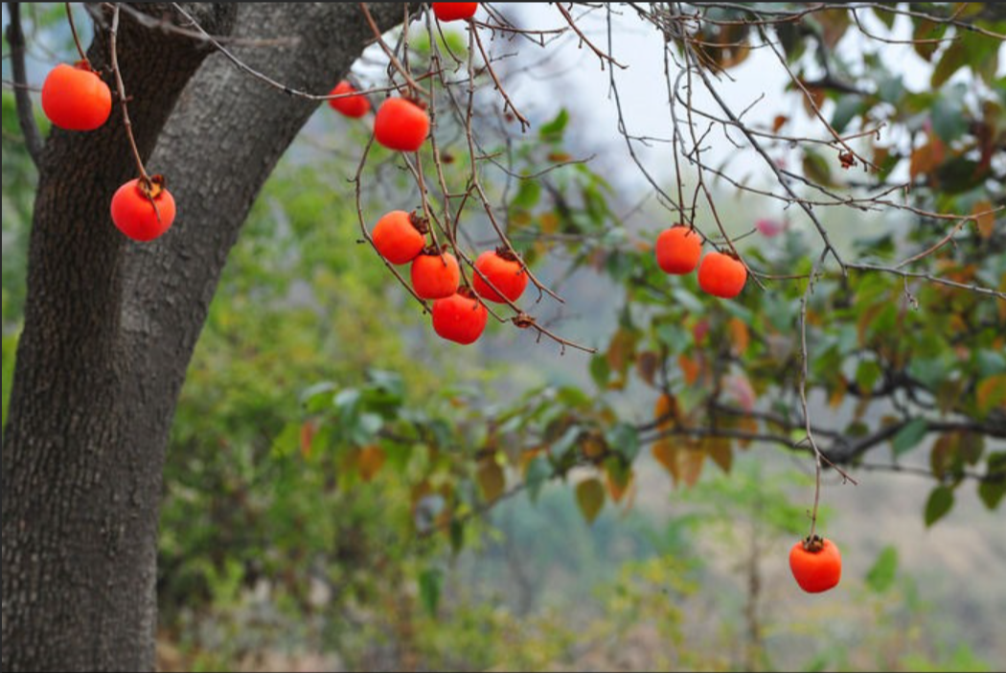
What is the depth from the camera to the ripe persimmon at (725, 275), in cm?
459.5
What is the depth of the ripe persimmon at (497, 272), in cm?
448.8
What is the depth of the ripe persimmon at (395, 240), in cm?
436.8
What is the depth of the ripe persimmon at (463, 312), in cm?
443.0
